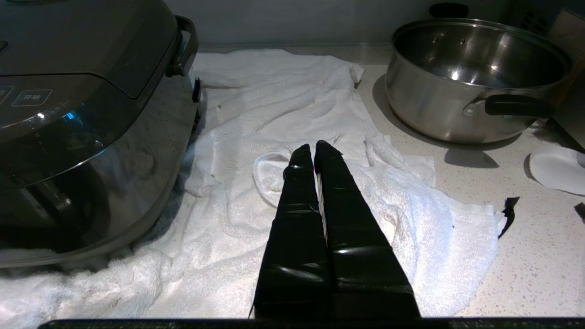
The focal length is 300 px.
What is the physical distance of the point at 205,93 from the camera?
0.553 meters

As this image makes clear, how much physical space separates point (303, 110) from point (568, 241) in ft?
1.319

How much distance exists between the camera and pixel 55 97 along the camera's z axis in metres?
0.211

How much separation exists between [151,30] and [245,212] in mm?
231

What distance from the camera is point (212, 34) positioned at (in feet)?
2.147

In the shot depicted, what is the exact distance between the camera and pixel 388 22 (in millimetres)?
627

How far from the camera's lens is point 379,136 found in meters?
0.433

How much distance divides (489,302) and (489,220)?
0.102 m

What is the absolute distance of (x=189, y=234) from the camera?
0.338m

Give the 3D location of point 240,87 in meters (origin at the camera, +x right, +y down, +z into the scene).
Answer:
(-0.102, -0.150, 0.558)

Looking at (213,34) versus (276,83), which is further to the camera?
(213,34)

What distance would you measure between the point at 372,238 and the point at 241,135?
1.305 feet

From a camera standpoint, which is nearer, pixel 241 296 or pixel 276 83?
pixel 241 296

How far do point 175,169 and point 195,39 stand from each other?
0.639ft

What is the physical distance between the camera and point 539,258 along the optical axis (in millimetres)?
338

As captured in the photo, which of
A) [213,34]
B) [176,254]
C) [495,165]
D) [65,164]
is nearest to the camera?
[65,164]

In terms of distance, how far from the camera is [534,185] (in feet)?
1.372

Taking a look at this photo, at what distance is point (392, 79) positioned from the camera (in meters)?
0.495

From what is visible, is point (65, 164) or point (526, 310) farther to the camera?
point (526, 310)

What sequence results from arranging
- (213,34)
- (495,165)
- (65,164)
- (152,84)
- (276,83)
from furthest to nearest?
(213,34)
(276,83)
(495,165)
(152,84)
(65,164)

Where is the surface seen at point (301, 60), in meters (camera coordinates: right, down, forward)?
(0.016, -0.223, 0.616)

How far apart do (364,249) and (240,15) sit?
66.1cm

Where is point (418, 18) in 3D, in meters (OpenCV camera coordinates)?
(0.267, -0.314, 0.619)
